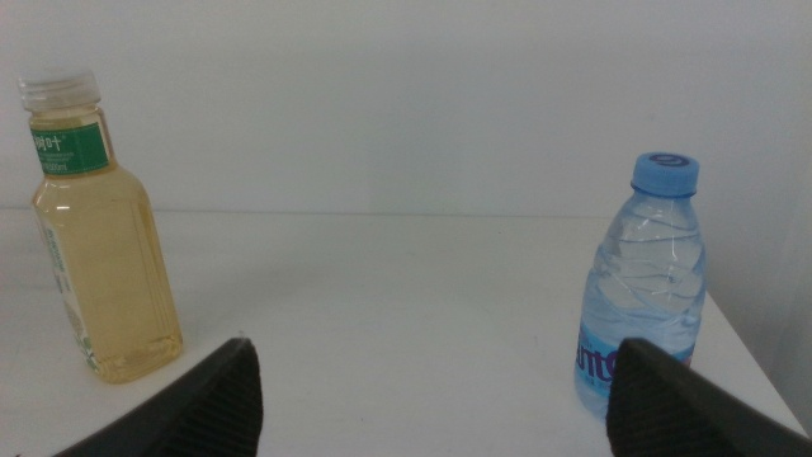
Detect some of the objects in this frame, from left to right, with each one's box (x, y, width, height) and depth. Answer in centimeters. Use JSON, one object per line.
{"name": "yellow tea bottle", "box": [19, 70, 164, 313], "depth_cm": 34.4}
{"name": "blue plastic water bottle", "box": [575, 152, 130, 267], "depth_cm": 30.2}

